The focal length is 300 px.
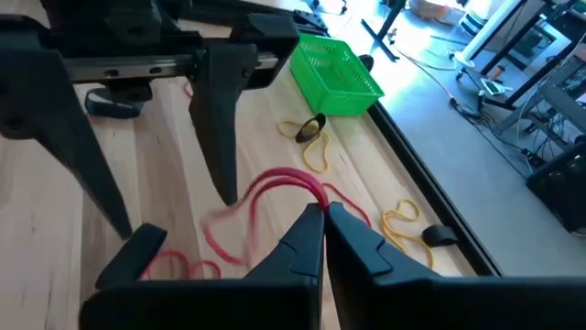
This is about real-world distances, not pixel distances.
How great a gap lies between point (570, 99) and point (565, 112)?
103 mm

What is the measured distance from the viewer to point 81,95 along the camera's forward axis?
32.6cm

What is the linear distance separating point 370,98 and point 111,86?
1.216 feet

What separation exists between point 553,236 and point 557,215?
0.274 m

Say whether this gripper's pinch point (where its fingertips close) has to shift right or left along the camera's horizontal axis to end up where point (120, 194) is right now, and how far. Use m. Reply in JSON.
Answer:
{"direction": "left", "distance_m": 0.082}

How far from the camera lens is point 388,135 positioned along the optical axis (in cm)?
48.3

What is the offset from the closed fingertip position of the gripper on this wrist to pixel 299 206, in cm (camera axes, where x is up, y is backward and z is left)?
(-2.9, -22.9, 0.9)

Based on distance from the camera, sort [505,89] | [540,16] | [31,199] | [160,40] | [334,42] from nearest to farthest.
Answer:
[160,40]
[31,199]
[334,42]
[540,16]
[505,89]

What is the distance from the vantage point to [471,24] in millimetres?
4405

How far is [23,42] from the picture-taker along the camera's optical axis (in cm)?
10.9

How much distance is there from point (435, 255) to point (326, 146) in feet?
0.648

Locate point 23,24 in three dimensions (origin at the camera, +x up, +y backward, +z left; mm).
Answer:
(52, -110, 103)

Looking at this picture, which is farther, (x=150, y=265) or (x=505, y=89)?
(x=505, y=89)

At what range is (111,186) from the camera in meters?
0.117

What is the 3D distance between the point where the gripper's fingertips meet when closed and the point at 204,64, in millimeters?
95

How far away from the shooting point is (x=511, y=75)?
3.531 metres

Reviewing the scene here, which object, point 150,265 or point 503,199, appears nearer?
point 150,265

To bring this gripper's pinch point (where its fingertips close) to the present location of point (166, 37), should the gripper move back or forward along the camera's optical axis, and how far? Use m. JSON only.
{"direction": "forward", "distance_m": 0.035}

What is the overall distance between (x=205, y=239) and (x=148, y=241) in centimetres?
5.0

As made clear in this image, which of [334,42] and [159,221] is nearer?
[159,221]

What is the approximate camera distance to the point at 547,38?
3.761m

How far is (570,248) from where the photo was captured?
203.5 cm

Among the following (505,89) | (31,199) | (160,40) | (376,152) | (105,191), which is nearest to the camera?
(105,191)

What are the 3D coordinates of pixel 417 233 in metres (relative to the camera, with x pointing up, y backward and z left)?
(-0.087, -0.377, -0.151)

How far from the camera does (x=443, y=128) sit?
2484 mm

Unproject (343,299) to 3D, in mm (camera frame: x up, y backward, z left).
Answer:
(-35, -78, -12)

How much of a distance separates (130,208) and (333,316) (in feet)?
0.690
